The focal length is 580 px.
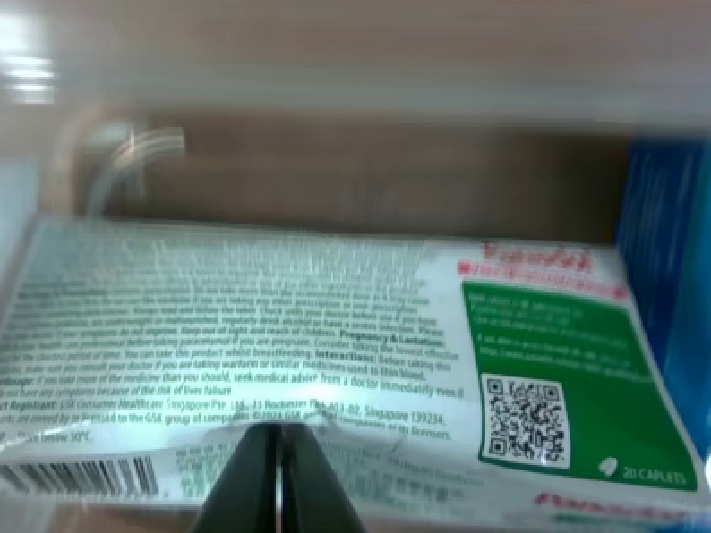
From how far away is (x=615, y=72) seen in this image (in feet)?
0.432

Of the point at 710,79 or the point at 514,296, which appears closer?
the point at 514,296

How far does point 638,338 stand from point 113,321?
0.095m

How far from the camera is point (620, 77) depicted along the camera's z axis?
0.132m

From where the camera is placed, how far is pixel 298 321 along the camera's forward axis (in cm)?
10.3

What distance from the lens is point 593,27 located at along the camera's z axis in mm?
129

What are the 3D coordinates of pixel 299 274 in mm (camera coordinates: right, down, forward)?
(-11, 2, 110)

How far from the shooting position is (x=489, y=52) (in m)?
0.128

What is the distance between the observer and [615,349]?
0.109 m

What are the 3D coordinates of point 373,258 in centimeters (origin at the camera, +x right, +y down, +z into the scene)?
(0.3, -0.2, 11.4)

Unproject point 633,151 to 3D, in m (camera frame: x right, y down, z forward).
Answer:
(0.060, -0.025, 0.134)

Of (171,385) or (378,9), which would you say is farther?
(378,9)

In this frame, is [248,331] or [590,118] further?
[590,118]

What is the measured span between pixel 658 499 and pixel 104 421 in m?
0.087

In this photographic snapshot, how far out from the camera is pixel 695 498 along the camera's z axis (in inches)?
3.81

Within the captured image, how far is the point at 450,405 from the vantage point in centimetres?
9.6

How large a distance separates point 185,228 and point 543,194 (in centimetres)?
8.0

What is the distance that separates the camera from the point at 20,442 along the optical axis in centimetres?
8.8

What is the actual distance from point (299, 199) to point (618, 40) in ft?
0.251

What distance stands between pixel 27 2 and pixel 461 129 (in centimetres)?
9.9

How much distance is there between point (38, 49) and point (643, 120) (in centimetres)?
13.5
